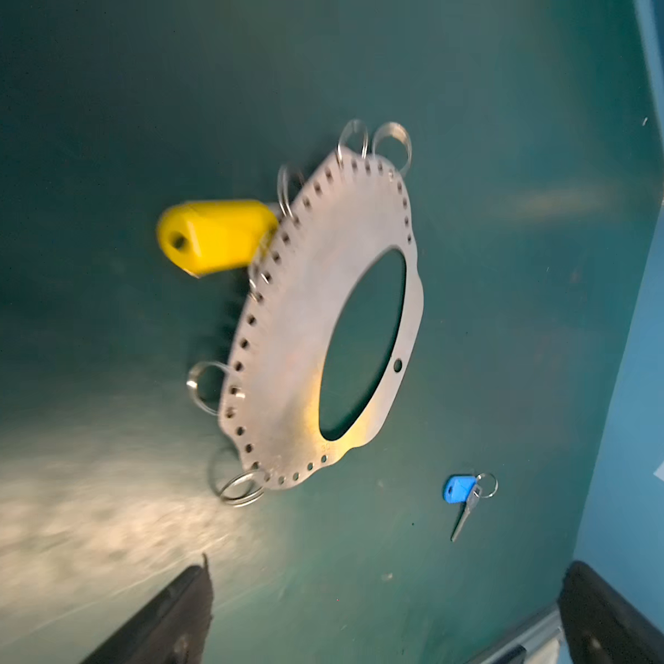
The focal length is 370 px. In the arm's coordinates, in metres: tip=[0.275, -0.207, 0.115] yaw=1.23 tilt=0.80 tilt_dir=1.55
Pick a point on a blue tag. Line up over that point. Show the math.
Blue tag: pixel (460, 485)
Where the gripper would land: (211, 448)
Gap right in the image ≈ 0.201 m
Gap up in the image ≈ -0.097 m
Image right, in the arm's axes = (cos(yaw), sin(yaw)) = (cos(1.23), sin(1.23)) = (0.334, 0.942)
Image up, in the arm's axes = (-sin(yaw), cos(yaw)) = (-0.942, 0.334)
Move = gap right * image right + gap up * image up = 0.201 * (0.334, 0.942) + (-0.097) * (-0.942, 0.334) = (0.159, 0.157) m
New position = tip + move = (0.275, -0.207) + (0.159, 0.157) = (0.434, -0.050) m
Length of the move = sqrt(0.159^2 + 0.157^2) = 0.223 m
Lined up before the move (within 0.02 m)? 0.223 >= 0.02, so no
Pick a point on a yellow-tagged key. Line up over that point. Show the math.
Yellow-tagged key: pixel (209, 233)
Where the gripper would land: (211, 448)
Gap right in the image ≈ 0.003 m
Gap up in the image ≈ 0.086 m
Image right, in the arm's axes = (cos(yaw), sin(yaw)) = (cos(1.23), sin(1.23)) = (0.334, 0.942)
Image up, in the arm's axes = (-sin(yaw), cos(yaw)) = (-0.942, 0.334)
Move = gap right * image right + gap up * image up = 0.003 * (0.334, 0.942) + 0.086 * (-0.942, 0.334) = (-0.080, 0.032) m
New position = tip + move = (0.275, -0.207) + (-0.080, 0.032) = (0.195, -0.175) m
Length of the move = sqrt((-0.080)^2 + 0.032^2) = 0.086 m
Lined up before the move (within 0.02 m)? 0.086 >= 0.02, so no
